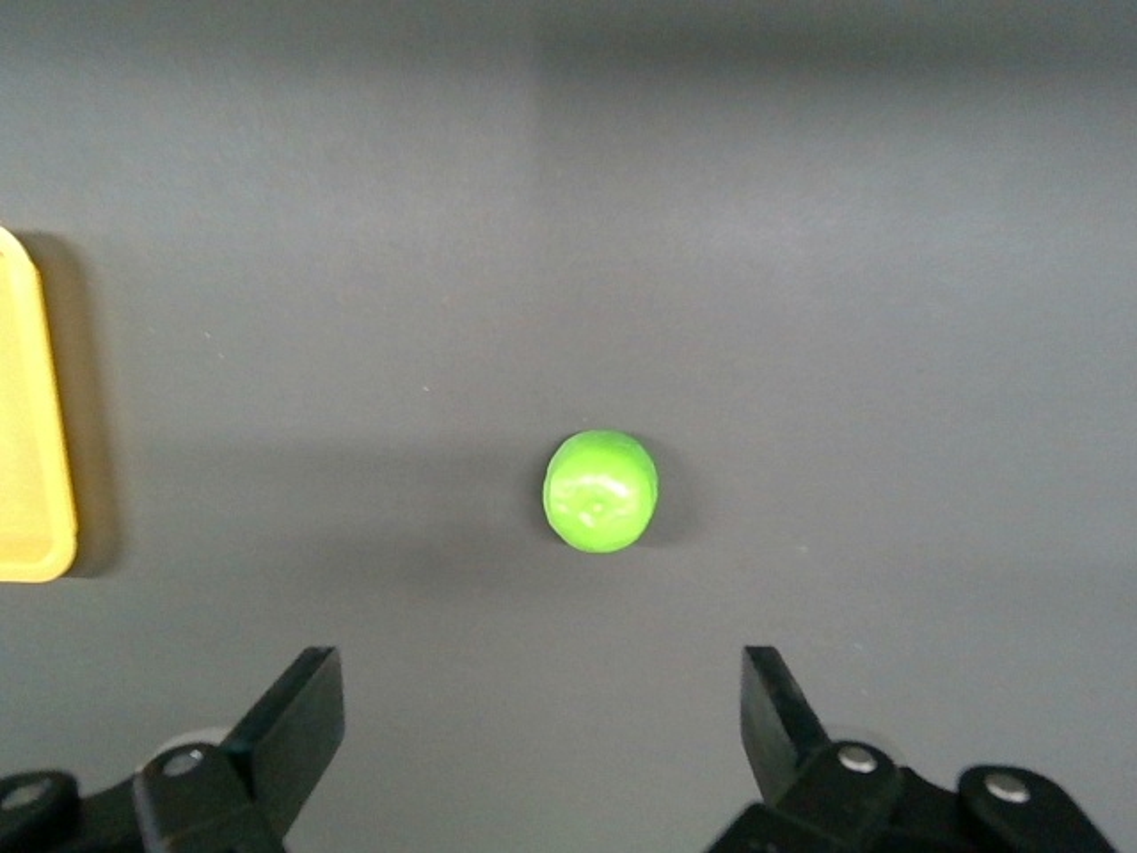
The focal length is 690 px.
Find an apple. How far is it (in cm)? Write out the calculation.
Position in the image: (603, 493)
Opposite edges: (600, 430), (600, 553)
Size in the image = 553 − 430 = 123 px
Real size ≈ 7.9 cm
Distance from the camera = focal length × real size / size in the image = 690 × 7.9 / 123 = 44.3 cm
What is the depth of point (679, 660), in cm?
51.9
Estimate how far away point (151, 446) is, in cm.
51.8
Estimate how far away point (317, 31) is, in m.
0.447
